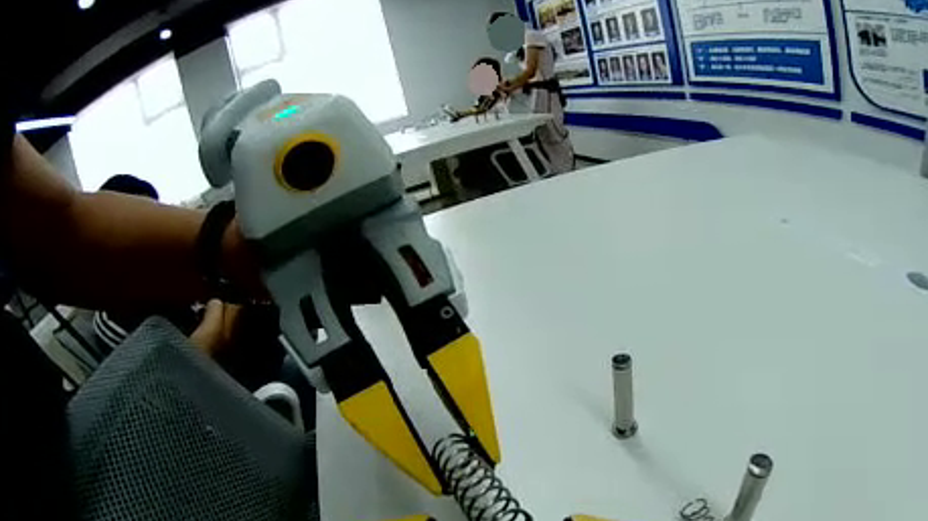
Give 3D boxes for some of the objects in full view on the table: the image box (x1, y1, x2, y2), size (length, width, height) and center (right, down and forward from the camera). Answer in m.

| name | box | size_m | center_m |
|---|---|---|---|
| silver metal pin | [612, 353, 638, 438] | [0.013, 0.011, 0.057] | [0.092, 0.081, 0.227] |

